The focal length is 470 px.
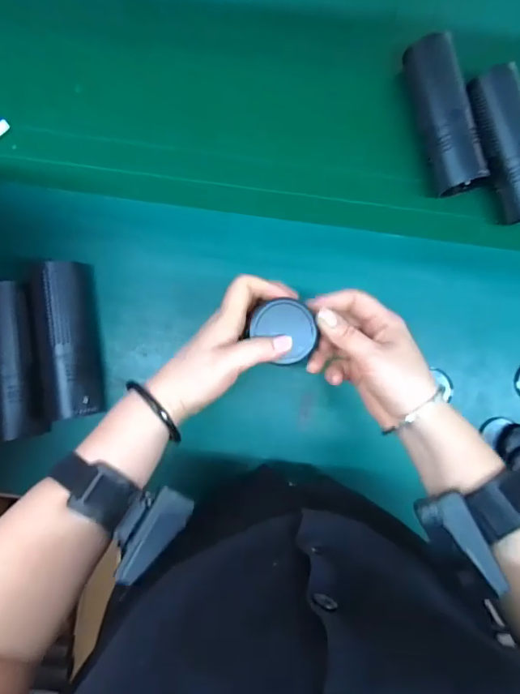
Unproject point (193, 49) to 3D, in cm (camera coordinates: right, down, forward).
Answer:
(-9.2, -41.3, 65.2)

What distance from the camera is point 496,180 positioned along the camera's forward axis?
0.525 m

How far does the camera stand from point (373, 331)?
0.380 m

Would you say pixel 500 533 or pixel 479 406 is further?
pixel 479 406

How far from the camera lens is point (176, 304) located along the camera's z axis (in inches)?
21.29

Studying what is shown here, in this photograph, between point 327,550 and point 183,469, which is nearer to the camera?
point 327,550

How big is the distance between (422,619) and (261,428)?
319mm

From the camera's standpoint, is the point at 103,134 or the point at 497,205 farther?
the point at 103,134

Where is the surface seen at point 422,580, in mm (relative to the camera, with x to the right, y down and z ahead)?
(96, 138, 279)

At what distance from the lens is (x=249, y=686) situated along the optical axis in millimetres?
167

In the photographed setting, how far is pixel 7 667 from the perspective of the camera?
0.261 metres

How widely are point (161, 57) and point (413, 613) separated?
0.718m

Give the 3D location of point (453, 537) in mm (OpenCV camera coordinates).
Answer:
(124, 123, 302)

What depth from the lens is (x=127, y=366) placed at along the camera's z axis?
20.58 inches

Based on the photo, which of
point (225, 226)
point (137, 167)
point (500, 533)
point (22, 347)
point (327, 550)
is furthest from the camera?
point (137, 167)

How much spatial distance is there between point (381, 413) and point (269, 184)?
0.459m

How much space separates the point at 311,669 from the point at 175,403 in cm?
21.0

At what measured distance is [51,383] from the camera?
48.0cm

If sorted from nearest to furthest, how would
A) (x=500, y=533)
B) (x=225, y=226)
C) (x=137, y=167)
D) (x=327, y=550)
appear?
(x=327, y=550) < (x=500, y=533) < (x=225, y=226) < (x=137, y=167)

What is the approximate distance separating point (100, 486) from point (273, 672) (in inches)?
7.35

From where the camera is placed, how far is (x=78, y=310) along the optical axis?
0.506 m

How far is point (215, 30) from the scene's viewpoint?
64.2 cm

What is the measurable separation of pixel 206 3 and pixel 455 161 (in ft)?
1.340
